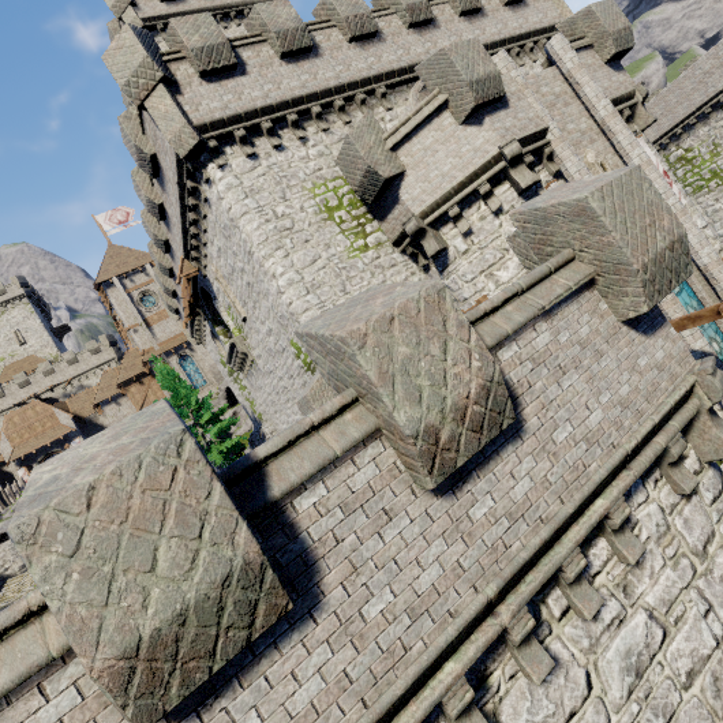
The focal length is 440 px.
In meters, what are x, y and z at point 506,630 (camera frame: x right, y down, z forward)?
(1.58, 2.93, 4.78)

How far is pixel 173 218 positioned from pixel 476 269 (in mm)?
12800

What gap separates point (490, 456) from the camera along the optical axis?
16.5 ft

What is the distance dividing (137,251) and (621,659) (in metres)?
50.5

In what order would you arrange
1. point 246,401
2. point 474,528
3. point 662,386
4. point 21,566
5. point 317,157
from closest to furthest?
1. point 474,528
2. point 662,386
3. point 317,157
4. point 246,401
5. point 21,566

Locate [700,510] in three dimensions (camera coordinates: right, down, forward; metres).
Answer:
(5.00, 2.20, 6.55)

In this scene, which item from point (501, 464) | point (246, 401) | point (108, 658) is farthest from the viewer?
point (246, 401)

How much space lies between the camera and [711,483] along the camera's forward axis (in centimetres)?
677

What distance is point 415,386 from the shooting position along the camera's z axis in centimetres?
435

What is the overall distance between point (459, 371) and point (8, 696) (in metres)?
4.53

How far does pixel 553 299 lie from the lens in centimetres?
583

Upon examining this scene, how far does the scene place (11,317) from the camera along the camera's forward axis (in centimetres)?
6171

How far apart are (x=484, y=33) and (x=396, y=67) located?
558 cm

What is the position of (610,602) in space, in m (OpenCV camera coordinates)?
(3.18, 3.07, 5.65)

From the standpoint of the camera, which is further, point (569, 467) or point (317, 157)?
point (317, 157)

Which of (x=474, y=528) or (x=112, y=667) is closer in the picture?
(x=112, y=667)

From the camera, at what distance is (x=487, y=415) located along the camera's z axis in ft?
15.5

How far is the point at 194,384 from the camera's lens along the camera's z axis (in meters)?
43.1

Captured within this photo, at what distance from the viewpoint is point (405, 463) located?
457cm

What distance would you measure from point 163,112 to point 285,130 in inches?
152

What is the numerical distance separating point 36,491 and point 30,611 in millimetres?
908

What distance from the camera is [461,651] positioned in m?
4.48
